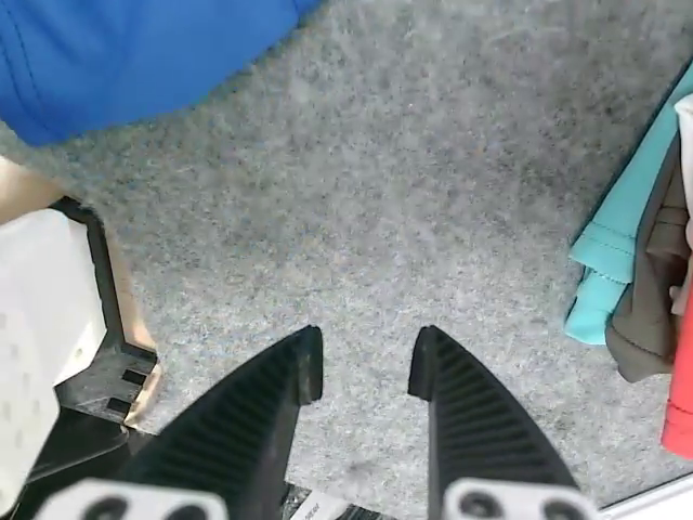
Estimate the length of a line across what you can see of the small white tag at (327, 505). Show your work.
Physical span ~ 2.6 cm
Endpoints: (301, 505), (348, 505)
Apparent span = 348 - 301 = 47 px
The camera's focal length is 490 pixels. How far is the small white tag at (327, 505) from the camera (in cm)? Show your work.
Depth = focal length * physical span / apparent span = 490 * 2.6 / 47 = 27.1 cm
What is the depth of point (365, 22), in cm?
17.2
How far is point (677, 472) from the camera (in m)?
0.31
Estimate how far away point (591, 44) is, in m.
0.19
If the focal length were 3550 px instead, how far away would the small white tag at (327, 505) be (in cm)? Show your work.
Depth = focal length * physical span / apparent span = 3550 * 2.6 / 47 = 196.4 cm
